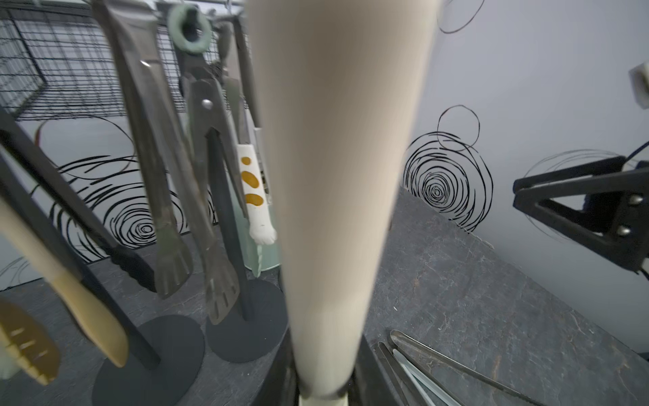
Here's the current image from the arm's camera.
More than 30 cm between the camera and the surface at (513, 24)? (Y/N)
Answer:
Y
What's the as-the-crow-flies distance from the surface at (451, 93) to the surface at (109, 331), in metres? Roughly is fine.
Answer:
Around 0.79 m, point to point.
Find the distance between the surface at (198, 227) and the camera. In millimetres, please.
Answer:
It's roughly 186 mm from the lens.
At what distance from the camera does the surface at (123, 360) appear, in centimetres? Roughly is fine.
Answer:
That's 19 cm.
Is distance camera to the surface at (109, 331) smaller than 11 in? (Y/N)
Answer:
Y
